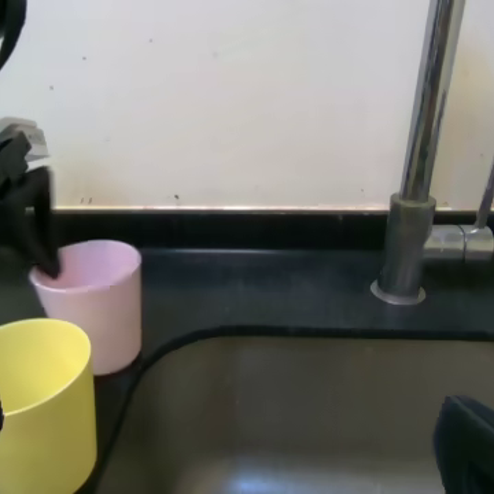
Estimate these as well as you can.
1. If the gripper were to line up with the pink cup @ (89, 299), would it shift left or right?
Pretty sure it's left.
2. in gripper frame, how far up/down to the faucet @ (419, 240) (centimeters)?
It's 9.7 cm down in the gripper's frame.
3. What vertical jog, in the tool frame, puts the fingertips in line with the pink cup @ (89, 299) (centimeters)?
Shift 9.3 cm down.
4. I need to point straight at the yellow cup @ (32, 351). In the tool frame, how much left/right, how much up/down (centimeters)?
Shift 11.4 cm left and 10.5 cm down.
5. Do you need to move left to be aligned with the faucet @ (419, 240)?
no
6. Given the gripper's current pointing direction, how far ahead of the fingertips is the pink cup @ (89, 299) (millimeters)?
Looks like 176 mm.
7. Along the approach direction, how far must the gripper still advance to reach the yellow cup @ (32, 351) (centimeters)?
About 13.7 cm, forward only.
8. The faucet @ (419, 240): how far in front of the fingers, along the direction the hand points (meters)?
It's 0.275 m.
